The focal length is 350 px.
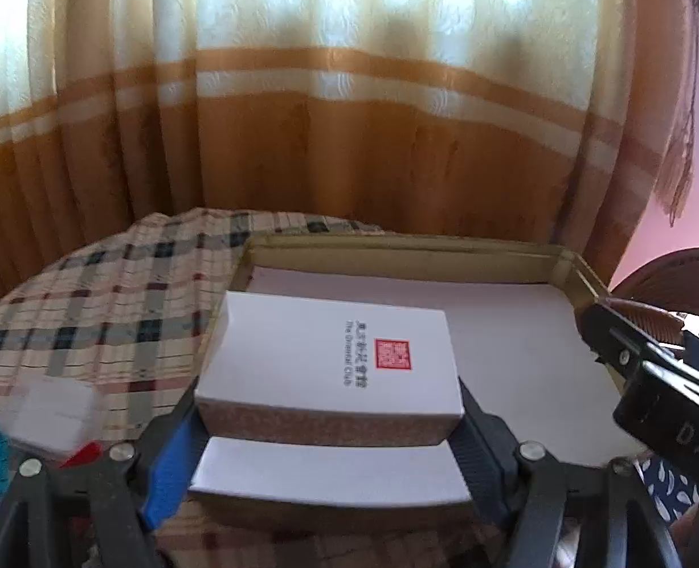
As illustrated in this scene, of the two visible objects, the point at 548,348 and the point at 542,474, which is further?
the point at 548,348

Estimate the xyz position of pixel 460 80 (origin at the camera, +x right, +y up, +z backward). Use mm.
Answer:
(134, 239, -346)

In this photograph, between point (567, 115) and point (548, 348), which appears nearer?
point (548, 348)

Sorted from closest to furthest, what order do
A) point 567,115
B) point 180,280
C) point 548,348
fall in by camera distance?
point 548,348
point 180,280
point 567,115

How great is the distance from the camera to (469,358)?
23.0 centimetres

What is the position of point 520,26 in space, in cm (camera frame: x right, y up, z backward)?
(24.9, 36.2, -34.7)

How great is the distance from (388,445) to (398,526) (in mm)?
77

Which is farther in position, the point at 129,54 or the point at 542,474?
the point at 129,54

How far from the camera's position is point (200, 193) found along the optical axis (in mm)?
474

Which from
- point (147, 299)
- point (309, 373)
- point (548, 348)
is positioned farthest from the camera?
point (147, 299)

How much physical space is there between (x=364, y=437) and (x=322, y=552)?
3.83 inches

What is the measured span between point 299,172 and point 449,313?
306 mm

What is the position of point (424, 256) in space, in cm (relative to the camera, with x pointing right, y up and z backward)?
(6.2, 2.3, -28.0)

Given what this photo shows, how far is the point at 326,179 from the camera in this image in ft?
1.427

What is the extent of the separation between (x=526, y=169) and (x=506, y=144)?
0.149 feet

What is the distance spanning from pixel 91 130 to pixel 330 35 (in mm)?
378

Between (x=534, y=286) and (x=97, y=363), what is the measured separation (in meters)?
0.373

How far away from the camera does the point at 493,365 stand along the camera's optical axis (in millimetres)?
225

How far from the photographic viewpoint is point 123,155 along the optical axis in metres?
0.440

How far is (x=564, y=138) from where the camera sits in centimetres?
35.8

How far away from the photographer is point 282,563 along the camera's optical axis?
127 millimetres

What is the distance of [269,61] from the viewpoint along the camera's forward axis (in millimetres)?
382

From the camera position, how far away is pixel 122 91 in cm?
38.0
